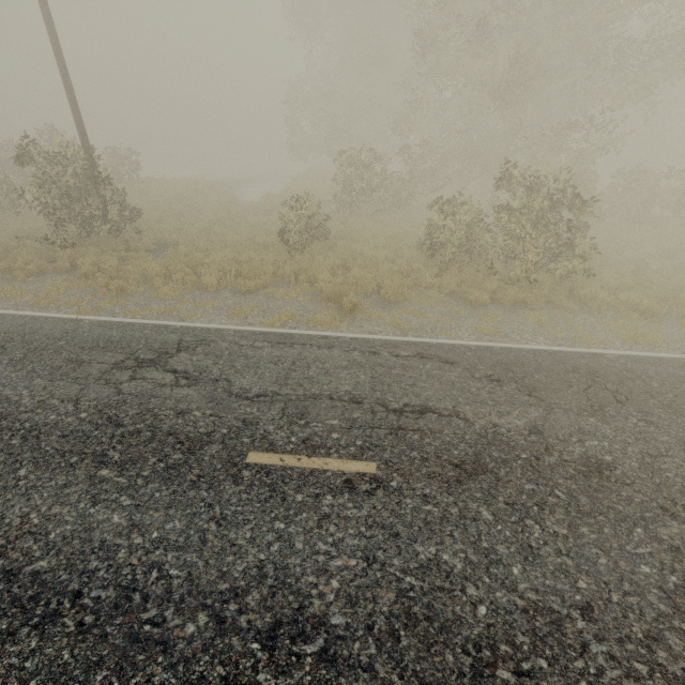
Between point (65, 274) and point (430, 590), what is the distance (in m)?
12.8

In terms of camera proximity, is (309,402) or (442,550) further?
(309,402)

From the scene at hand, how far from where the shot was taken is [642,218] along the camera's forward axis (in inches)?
703

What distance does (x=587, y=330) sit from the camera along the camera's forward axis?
8594 mm

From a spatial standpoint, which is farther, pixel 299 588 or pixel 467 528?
pixel 467 528

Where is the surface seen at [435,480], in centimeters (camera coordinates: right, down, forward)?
(121, 179, 446)

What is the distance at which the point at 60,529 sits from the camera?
3816mm

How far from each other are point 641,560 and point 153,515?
545 centimetres

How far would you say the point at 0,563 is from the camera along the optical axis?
11.5 ft

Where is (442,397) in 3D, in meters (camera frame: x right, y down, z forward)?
(1.72, 0.95, 5.88)

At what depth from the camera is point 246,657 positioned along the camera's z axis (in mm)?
2969

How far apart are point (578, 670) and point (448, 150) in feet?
70.1

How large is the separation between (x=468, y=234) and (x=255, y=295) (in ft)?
24.1

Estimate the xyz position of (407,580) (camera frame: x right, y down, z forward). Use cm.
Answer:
(66, 242, 348)

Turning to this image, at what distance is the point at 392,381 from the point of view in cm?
624

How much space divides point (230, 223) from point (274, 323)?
392 inches

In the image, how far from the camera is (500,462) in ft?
15.5

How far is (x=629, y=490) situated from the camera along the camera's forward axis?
4.41 meters

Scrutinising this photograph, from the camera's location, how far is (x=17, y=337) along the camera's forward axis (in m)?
7.17

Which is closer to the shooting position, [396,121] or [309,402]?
[309,402]

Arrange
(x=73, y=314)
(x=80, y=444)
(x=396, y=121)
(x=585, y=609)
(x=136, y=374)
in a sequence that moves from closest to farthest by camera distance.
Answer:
1. (x=585, y=609)
2. (x=80, y=444)
3. (x=136, y=374)
4. (x=73, y=314)
5. (x=396, y=121)

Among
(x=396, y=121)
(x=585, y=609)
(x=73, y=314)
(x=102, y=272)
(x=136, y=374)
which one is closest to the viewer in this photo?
(x=585, y=609)
